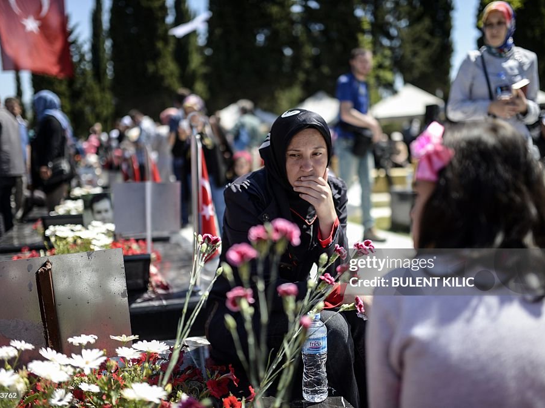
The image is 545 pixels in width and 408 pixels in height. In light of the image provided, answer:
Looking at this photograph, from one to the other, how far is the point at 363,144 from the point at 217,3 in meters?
34.5

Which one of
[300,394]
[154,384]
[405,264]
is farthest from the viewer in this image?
[300,394]

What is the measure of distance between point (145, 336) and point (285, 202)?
145 cm

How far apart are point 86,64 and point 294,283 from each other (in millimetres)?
37452

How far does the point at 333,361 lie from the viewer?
7.69 ft

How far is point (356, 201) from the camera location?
10.2m

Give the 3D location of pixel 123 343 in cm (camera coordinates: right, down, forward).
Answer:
(-59, 55, 221)

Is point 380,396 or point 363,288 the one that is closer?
point 380,396

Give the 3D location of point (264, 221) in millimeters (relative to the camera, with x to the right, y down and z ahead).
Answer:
(-34, 78, 2499)

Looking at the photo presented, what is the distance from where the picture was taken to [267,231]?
4.04 ft

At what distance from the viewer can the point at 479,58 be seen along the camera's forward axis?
404 centimetres

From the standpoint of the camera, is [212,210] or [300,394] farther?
[212,210]

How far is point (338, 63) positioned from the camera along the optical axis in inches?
1417

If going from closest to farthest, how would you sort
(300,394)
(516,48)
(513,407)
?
(513,407) < (300,394) < (516,48)

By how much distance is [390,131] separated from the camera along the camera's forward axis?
1409 inches

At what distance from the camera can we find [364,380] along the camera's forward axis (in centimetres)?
251

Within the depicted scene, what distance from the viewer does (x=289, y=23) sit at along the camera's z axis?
124ft

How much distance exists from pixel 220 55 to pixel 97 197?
34384 millimetres

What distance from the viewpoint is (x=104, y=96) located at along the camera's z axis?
3749cm

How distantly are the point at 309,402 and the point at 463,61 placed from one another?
2.96 meters

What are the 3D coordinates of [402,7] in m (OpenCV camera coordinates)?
(8.65, -13.11, 37.20)

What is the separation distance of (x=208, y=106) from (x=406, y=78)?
14.1 meters

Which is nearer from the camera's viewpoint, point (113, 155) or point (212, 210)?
point (212, 210)
